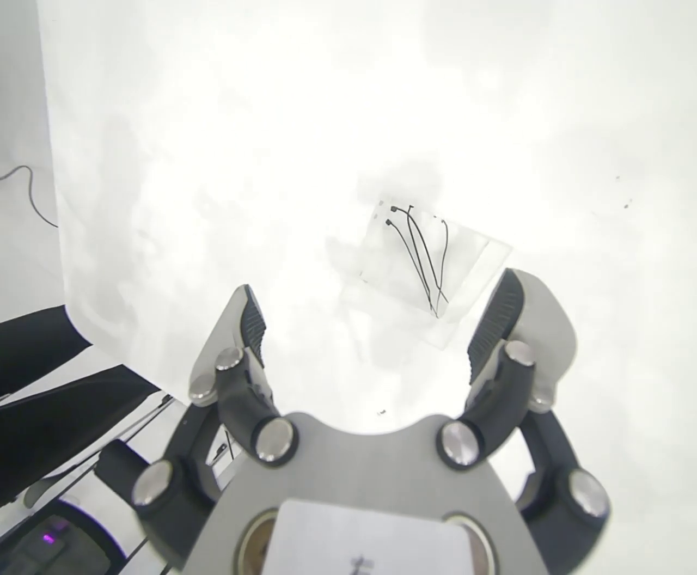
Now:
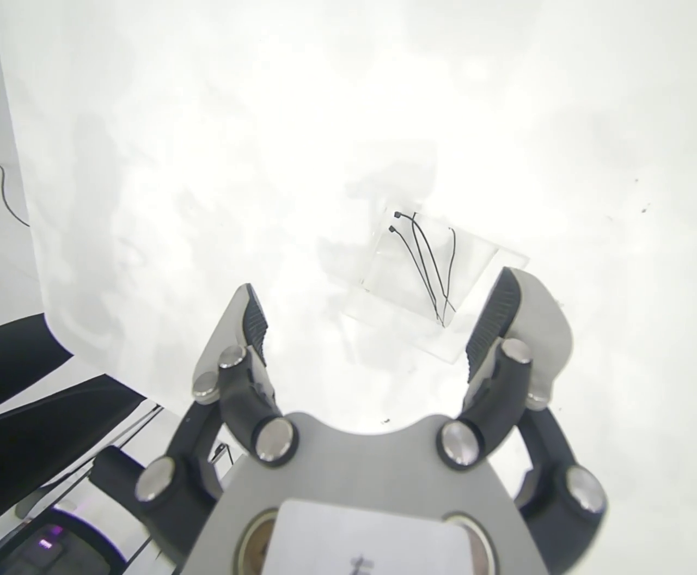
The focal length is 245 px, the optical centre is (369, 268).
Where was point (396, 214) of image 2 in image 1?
[392, 208]
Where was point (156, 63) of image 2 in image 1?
[176, 69]
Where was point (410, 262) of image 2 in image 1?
[405, 254]
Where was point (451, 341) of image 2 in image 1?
[444, 330]
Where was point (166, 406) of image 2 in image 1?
[177, 396]
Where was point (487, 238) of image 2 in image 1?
[478, 232]
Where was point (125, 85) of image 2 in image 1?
[148, 89]
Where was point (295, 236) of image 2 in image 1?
[298, 229]
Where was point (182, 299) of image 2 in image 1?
[192, 288]
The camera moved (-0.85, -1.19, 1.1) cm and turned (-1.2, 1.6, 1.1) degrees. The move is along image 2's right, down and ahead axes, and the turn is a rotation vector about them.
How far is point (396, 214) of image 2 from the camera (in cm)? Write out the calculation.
Same point in image 1: (392, 208)
Lens distortion: small
With the camera's turn undone = (392, 208) rotated by (1.2, -1.6, -1.1) degrees = (384, 202)
Shift in x = 384 - 396 = -12 px
Pixels from centre = 384 - 369 = 15 px
Depth = (focal length * move right - pixels from centre * move ahead) / shift = (245 * (-0.85) - 15 * 1.1) / (-12) = (-208.25 - 16.5) / (-12) = -224.75 / (-12) = 18.7 cm
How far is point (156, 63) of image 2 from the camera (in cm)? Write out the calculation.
Same point in image 1: (176, 69)
Lens distortion: small
With the camera's turn undone = (176, 69) rotated by (1.2, -1.6, -1.1) degrees = (157, 60)
Shift in y = 60 - 63 = -3 px, too small to triangulate
Estimated depth ~ 18.8 cm
